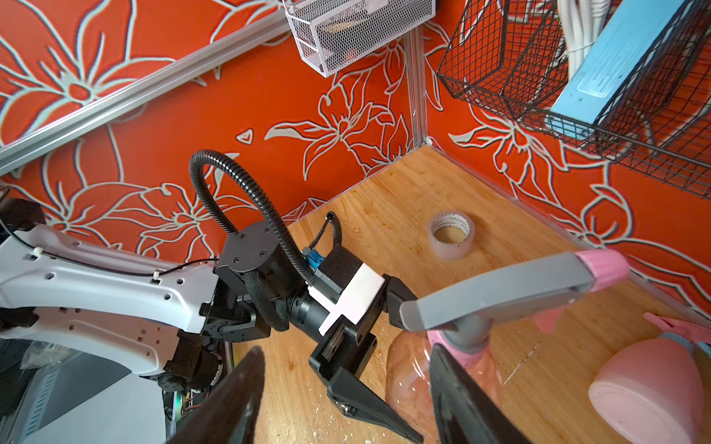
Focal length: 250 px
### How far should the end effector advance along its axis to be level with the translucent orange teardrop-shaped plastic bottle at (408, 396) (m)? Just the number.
0.040

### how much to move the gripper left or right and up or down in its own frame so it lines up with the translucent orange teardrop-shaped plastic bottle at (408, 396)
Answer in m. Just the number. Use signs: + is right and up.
(0.041, -0.094)

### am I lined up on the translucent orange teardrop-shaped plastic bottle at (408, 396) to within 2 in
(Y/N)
N.

